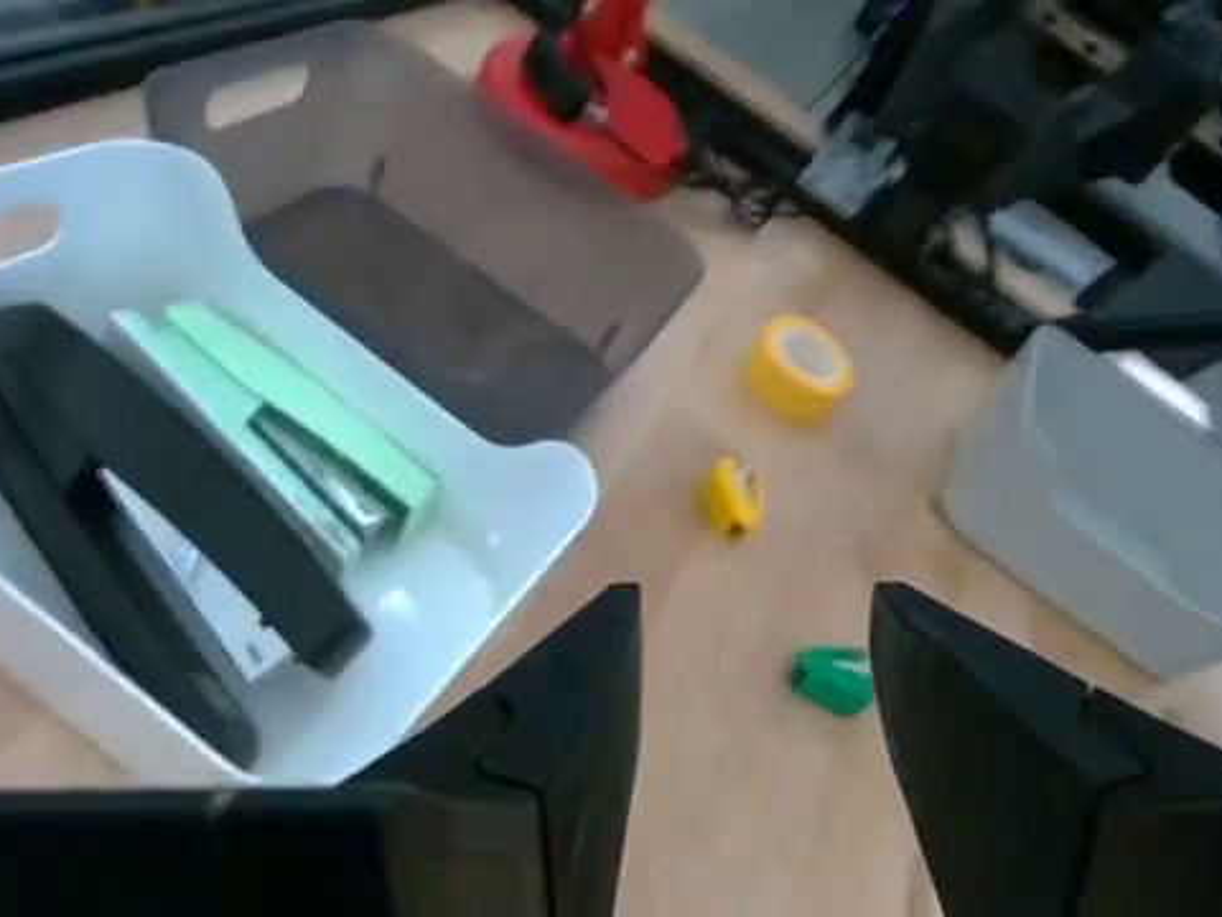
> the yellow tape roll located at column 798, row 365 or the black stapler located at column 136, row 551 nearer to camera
The black stapler.
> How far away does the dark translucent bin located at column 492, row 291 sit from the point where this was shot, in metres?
0.420 metres.
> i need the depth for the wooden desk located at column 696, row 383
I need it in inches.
17.7 inches.
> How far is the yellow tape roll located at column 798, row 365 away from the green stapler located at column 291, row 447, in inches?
10.9 inches.
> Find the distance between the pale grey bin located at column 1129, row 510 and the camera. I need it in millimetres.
550 millimetres.
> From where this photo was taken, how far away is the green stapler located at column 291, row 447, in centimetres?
27.9 centimetres.
